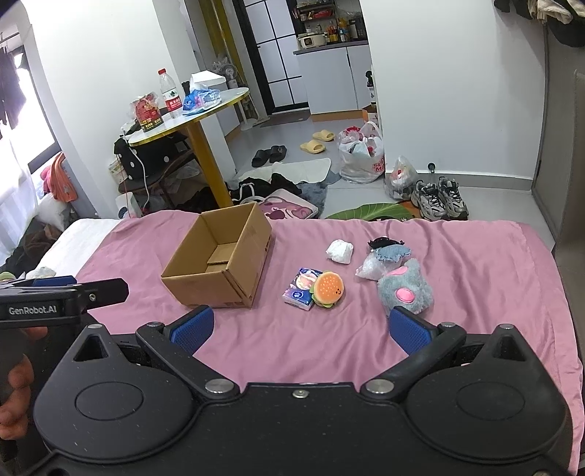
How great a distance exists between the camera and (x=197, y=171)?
1.708m

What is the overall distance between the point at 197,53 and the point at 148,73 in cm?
150.8

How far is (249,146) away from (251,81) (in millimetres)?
1041

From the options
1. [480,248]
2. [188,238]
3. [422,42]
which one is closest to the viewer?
[480,248]

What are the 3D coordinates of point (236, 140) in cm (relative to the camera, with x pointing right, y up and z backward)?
(-68.2, 107.4, -268.0)

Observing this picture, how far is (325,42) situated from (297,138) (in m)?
0.990

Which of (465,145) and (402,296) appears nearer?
(402,296)

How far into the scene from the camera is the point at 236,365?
38.2cm

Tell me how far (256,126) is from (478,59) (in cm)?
250.0

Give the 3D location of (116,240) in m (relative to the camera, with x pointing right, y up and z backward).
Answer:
(-0.642, 0.007, -0.793)

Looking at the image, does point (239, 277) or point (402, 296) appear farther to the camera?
point (239, 277)

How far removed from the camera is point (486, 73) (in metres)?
0.852

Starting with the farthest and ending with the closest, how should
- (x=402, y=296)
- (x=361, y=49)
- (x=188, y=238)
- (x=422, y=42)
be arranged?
1. (x=361, y=49)
2. (x=422, y=42)
3. (x=188, y=238)
4. (x=402, y=296)

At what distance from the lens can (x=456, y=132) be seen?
1.127 metres

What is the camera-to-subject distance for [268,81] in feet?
9.117

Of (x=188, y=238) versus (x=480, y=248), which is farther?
(x=188, y=238)

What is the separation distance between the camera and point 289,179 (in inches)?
67.35

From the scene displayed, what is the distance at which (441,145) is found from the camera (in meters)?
1.208

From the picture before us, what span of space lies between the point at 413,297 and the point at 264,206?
110.2 cm

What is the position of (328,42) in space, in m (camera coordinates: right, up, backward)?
(0.258, 1.888, -2.065)

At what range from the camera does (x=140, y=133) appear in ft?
3.078

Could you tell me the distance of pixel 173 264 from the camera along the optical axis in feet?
1.593

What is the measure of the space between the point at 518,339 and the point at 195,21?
136.18 inches
